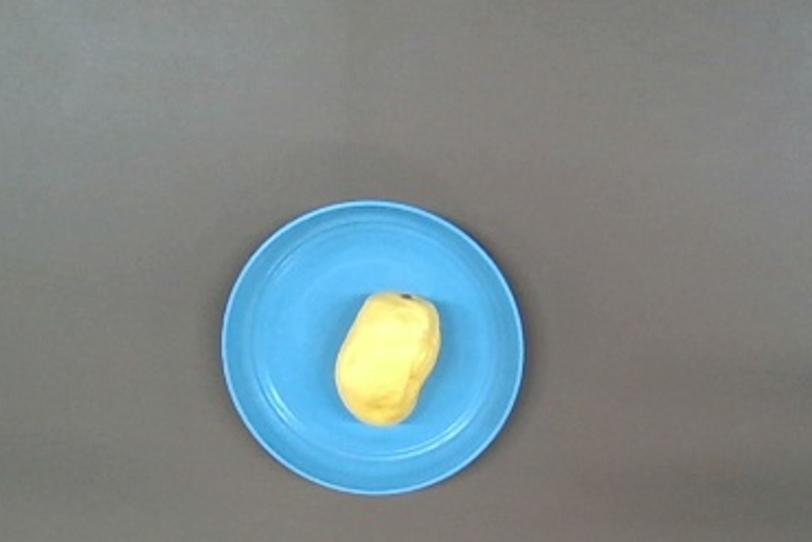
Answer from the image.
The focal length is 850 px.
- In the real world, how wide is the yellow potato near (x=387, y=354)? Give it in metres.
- Approximately 0.057 metres
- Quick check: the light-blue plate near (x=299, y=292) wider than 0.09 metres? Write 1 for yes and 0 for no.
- 1
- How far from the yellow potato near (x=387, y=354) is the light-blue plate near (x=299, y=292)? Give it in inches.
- Approximately 3.2 inches
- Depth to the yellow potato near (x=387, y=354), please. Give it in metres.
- Approximately 0.535 metres
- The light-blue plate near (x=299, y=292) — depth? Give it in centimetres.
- Approximately 56.8 centimetres
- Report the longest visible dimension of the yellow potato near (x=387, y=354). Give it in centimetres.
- Approximately 8.6 centimetres
